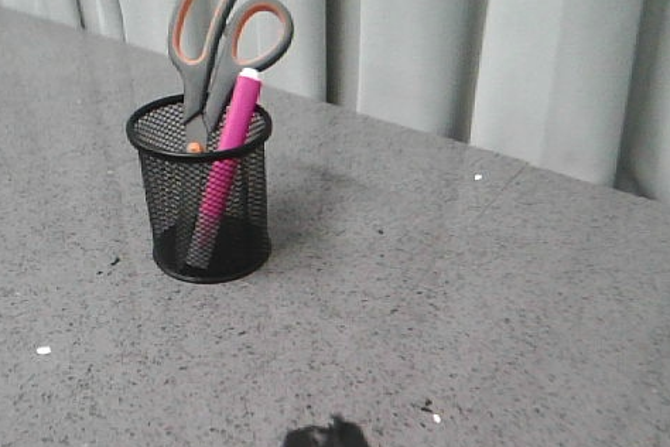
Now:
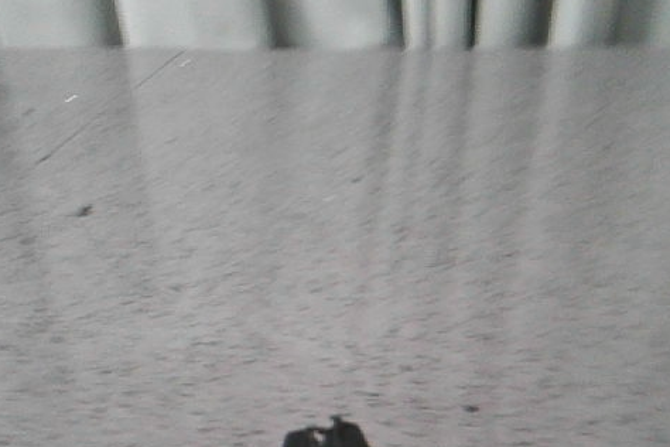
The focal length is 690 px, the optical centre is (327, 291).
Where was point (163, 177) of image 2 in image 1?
[500, 380]
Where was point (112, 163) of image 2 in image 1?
[455, 339]
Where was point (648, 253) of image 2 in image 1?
out of view
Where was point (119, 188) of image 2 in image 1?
[460, 384]
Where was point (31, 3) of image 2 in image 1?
[402, 88]
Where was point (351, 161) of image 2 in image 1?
out of view
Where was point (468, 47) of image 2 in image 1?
out of view
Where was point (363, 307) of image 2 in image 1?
out of view
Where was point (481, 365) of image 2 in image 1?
out of view
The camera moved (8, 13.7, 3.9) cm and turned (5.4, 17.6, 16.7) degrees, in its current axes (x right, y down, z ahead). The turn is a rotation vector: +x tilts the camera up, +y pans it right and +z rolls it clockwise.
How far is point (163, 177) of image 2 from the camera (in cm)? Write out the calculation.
Match in image 1: (500, 380)
Lens distortion: small
With the camera's turn undone = (500, 380) rotated by (-5.4, -17.6, -16.7) degrees = (315, 420)
Shift in y = 420 - 177 = 243 px
Pixels from centre = 420 - 291 = 129 px
Depth = (focal length * move down - pixels from centre * move ahead) / shift = (690 * 13.7 - 129 * 3.9) / 243 = (9453 - 503.1) / 243 = 8949.9 / 243 = 36.8 cm
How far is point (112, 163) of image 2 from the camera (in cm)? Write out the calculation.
Match in image 1: (455, 339)
Lens distortion: small
With the camera's turn undone = (455, 339) rotated by (-5.4, -17.6, -16.7) degrees = (262, 395)
Shift in y = 395 - 163 = 232 px
Pixels from centre = 395 - 291 = 104 px
Depth = (focal length * move down - pixels from centre * move ahead) / shift = (690 * 13.7 - 104 * 3.9) / 232 = (9453 - 405.6) / 232 = 9047.4 / 232 = 39.0 cm
